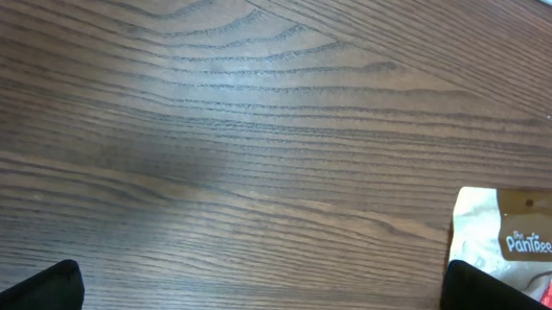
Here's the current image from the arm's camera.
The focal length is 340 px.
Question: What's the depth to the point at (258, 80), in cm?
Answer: 23.0 cm

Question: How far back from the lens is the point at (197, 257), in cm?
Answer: 23.7 cm

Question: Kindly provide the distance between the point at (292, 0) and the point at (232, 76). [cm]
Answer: 6.5 cm

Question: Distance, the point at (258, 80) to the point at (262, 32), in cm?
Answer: 3.1 cm

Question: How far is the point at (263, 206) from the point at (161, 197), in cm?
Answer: 7.3 cm

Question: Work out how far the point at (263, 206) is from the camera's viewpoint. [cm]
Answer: 25.0 cm

